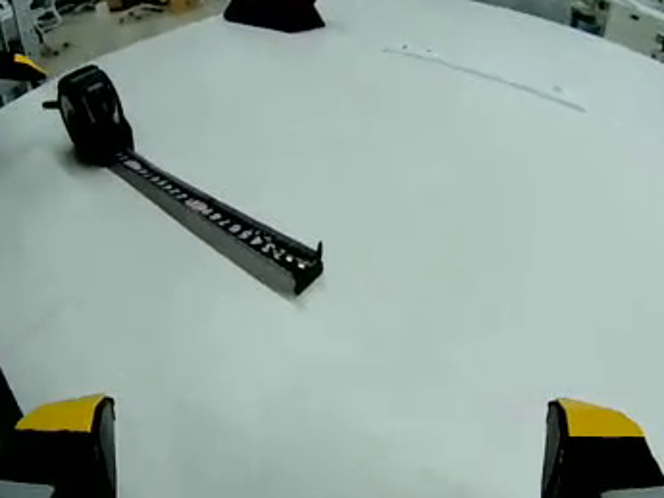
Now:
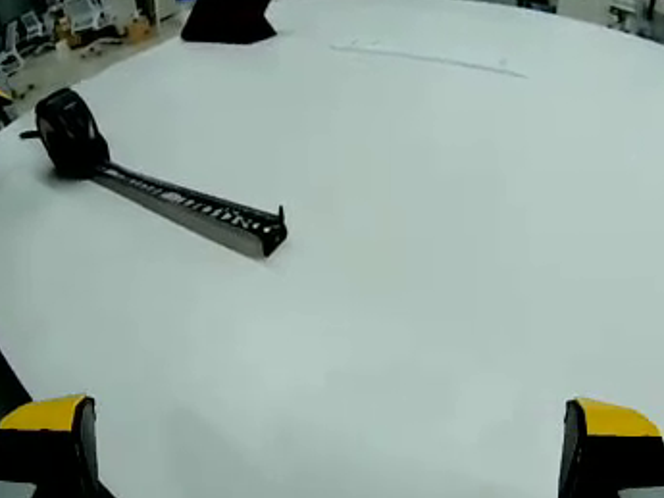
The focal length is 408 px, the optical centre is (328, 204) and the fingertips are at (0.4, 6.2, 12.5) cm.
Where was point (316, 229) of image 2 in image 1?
[353, 265]
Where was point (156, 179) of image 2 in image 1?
[182, 182]
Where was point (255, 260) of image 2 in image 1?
[285, 297]
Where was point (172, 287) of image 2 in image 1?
[188, 313]
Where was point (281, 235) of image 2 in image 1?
[316, 272]
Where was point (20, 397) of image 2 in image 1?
[9, 403]
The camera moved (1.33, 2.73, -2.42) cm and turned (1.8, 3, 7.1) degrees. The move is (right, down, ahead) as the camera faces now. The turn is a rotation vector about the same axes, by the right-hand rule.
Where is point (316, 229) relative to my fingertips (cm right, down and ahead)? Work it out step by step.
Same point in image 1: (353, 265)
Lens distortion: small
Corrected for the turn = (353, 265) rotated by (-1.8, -3, -7.1) degrees = (340, 276)
Shift in y = 276 - 229 = 47 px
Pixels from centre = 276 - 204 = 72 px
Depth = (focal length · move down - pixels from centre · move ahead) / shift = (408 · 2.73 - 72 · (-2.42)) / 47 = (1113.84 - (-174.24)) / 47 = 1288.08 / 47 = 27.4 cm
Right of the camera = (x - centre x) · depth / focal length = (316 - 328) · 27.4 / 408 = -0.8 cm
Down from the camera = (y - centre y) · depth / focal length = (229 - 204) · 27.4 / 408 = 1.7 cm
From the fingertips = (right, down, depth) - fingertips = (-0.8, 1.7, 27.4) - (0.4, 6.2, 12.5) = (-1.2, -4.5, 14.9) cm
Is that point where the fingertips would close? no
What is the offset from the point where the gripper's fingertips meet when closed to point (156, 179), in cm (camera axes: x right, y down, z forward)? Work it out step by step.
Same point in image 1: (182, 182)
Lens distortion: small
Corrected for the turn = (182, 182) rotated by (-1.8, -3, -7.1) degrees = (157, 214)
Shift in y = 214 - 179 = 35 px
Pixels from centre = 214 - 204 = 10 px
Depth = (focal length · move down - pixels from centre · move ahead) / shift = (408 · 2.73 - 10 · (-2.42)) / 35 = (1113.84 - (-24.2)) / 35 = 1138.04 / 35 = 32.5 cm
Right of the camera ≈ -14.6 cm
Down from the camera ≈ -2.1 cm
From the fingertips = (right, down, depth) - fingertips = (-14.6, -2.1, 32.5) - (0.4, 6.2, 12.5) = (-15.0, -8.3, 20.0) cm
Is that point where the fingertips would close? no
